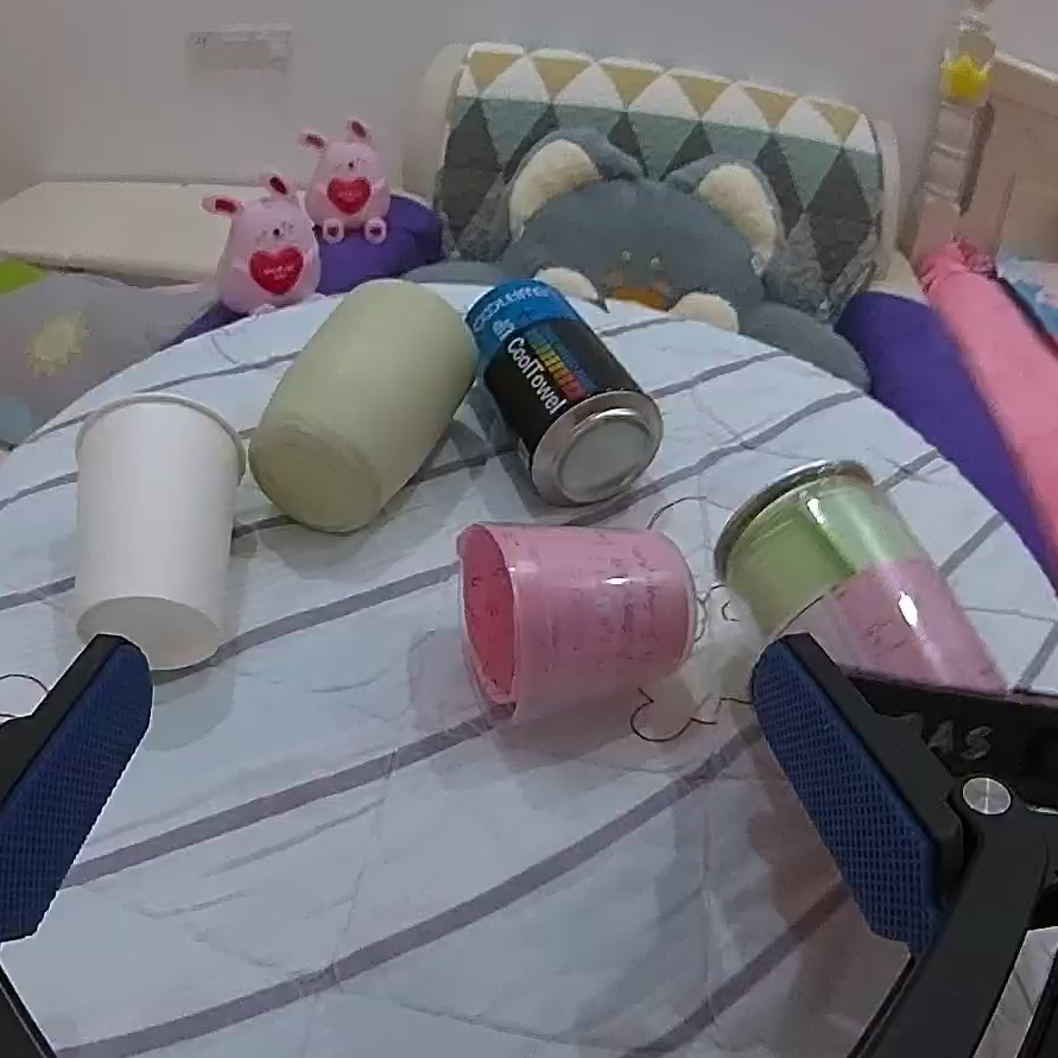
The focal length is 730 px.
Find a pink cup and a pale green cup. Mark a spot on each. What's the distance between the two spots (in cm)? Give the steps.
Pink cup: at (572, 623), depth ≈ 21.5 cm
Pale green cup: at (365, 404), depth ≈ 29.6 cm
Gap across the image ≈ 10.0 cm
Depth gap = 29.6 - 21.5 = 8.1 cm
Distance = sqrt(gap across the image^2 + depth gap^2) = sqrt(10.0^2 + 8.1^2) = 12.9 cm
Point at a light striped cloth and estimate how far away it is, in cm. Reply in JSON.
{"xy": [347, 897], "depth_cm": 18.5}
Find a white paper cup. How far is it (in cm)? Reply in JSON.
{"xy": [157, 529], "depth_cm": 23.7}
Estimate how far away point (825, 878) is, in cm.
18.1
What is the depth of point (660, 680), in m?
0.25
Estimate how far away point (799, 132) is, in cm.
92.0
